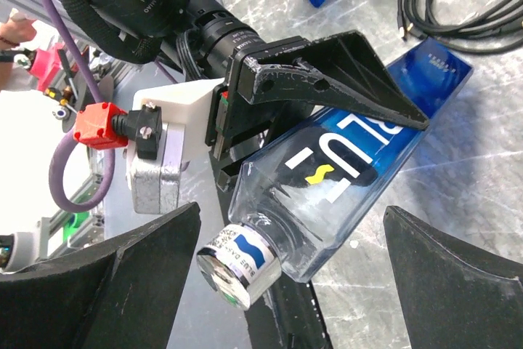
You're trying to reach the cap at x=239, y=265. Move left or right? left
Where is the bottle at x=314, y=179 left-right relative to the gripper fingers, and how far? right by 12 millimeters
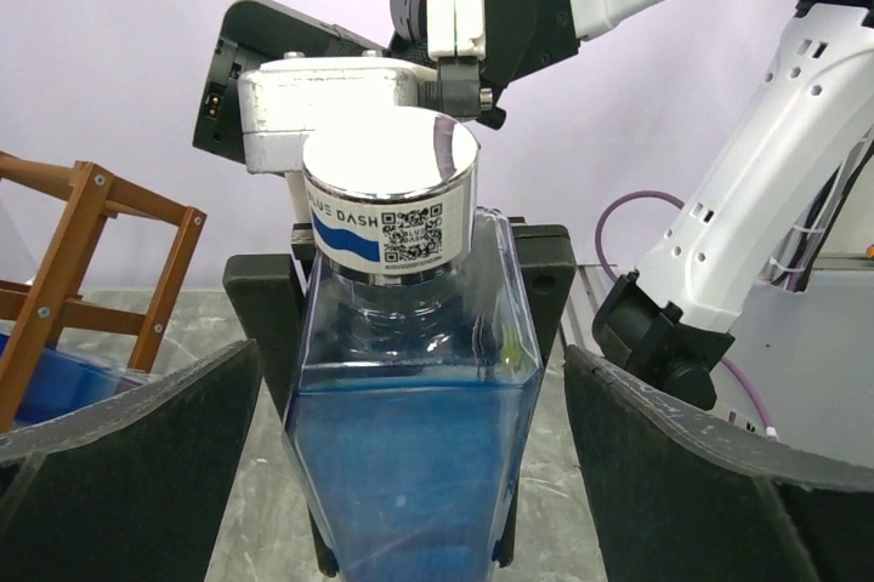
Where is the bottle at x=416, y=387 left-right relative to the gripper fingers, and how far? right by 3 millimeters
